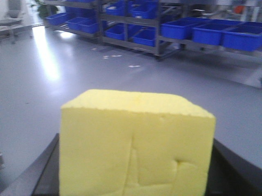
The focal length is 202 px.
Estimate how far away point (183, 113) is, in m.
0.08
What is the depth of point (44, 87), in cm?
233.4
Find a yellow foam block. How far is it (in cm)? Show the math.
Location: (137, 138)
Endpoints: (59, 142), (212, 142)
Span in the image = 212 − 59 = 153 px
True span ≈ 6.0 cm
Depth = focal length × true span / span in the image = 202 × 6.0 / 153 = 7.9 cm
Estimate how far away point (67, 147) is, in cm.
7.8
